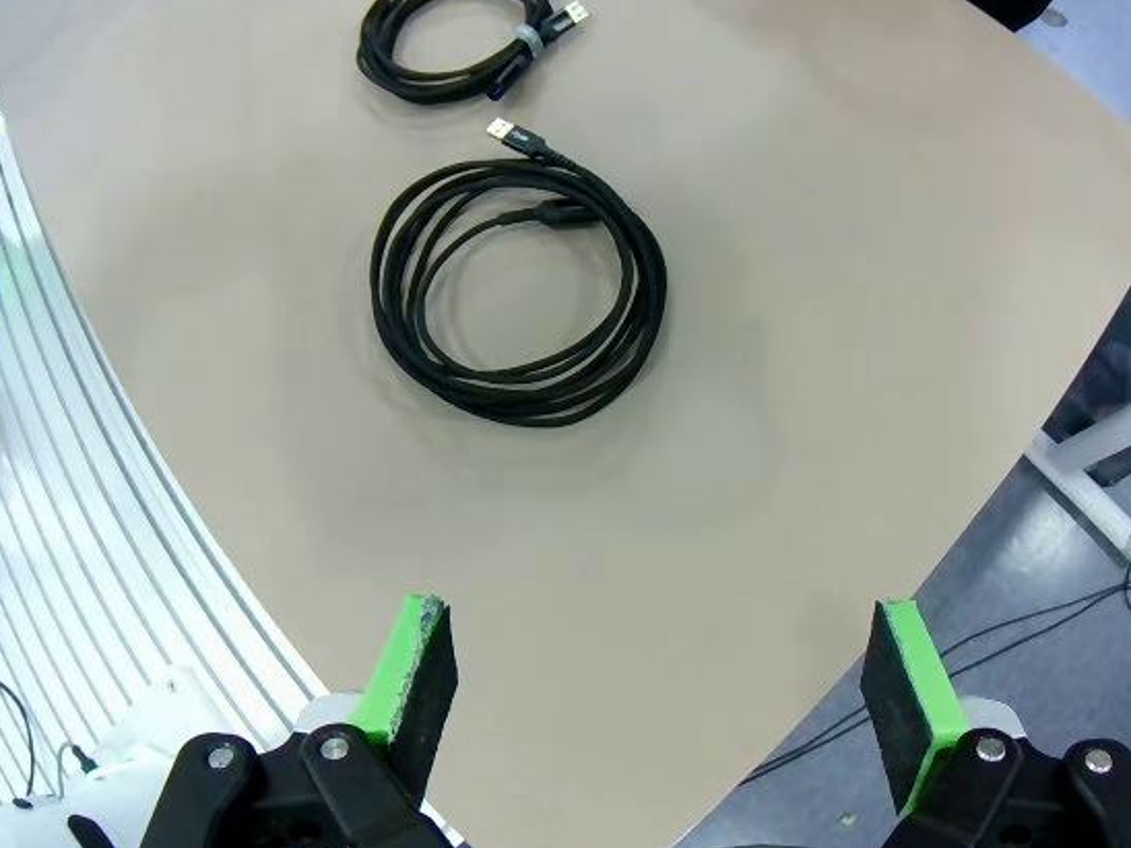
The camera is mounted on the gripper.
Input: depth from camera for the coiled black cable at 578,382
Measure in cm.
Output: 36.6
